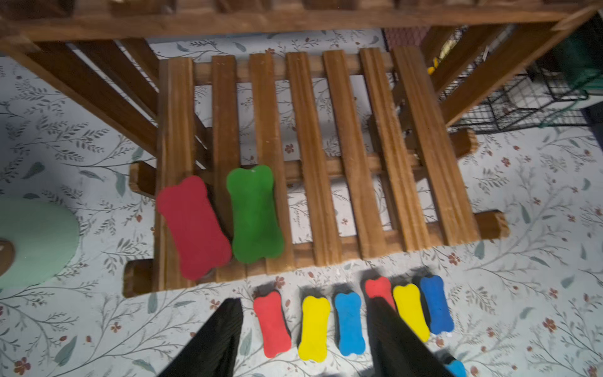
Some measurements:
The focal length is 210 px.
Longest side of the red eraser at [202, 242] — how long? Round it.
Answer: 7 centimetres
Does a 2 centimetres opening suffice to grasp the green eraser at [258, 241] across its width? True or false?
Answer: False
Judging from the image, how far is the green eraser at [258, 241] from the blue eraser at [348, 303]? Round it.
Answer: 20 centimetres
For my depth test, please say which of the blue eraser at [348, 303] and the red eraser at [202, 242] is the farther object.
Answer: The blue eraser
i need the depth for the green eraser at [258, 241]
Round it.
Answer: 16 centimetres
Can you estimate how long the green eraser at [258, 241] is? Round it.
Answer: 7 centimetres
